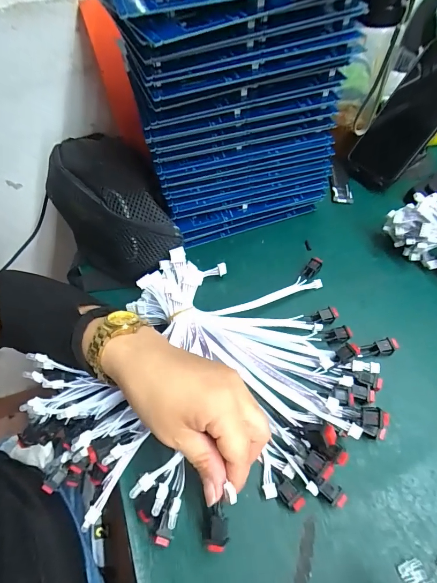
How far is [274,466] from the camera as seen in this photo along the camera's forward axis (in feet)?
0.83

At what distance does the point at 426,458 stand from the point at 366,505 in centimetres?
6.3

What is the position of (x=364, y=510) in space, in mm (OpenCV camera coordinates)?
(106, 160, 236)

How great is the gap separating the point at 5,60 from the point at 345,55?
40.9 centimetres

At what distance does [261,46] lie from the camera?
253 mm

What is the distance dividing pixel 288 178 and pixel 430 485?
312 millimetres

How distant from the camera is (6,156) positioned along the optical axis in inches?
19.81

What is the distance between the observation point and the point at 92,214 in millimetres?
325

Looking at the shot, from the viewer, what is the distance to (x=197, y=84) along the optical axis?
0.25 m

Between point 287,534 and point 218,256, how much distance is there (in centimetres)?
26.5

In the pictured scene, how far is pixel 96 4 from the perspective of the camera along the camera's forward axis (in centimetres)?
40.1

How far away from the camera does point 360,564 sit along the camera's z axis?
0.720 feet

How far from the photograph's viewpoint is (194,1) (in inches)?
8.46

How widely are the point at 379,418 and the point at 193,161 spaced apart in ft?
0.93

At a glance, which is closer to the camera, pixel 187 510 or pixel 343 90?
pixel 187 510

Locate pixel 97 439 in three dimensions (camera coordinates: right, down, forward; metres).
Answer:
(-0.096, 0.117, 0.255)

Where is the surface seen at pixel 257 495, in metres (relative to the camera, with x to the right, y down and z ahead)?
(0.029, 0.155, 0.245)

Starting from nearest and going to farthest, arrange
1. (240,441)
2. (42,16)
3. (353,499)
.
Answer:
(240,441) < (353,499) < (42,16)

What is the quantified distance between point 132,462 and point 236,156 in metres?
0.30

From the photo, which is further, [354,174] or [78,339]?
[354,174]

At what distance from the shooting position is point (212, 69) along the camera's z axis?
0.25 m

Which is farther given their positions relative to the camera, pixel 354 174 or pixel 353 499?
pixel 354 174

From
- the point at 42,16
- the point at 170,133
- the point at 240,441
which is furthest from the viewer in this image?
the point at 42,16
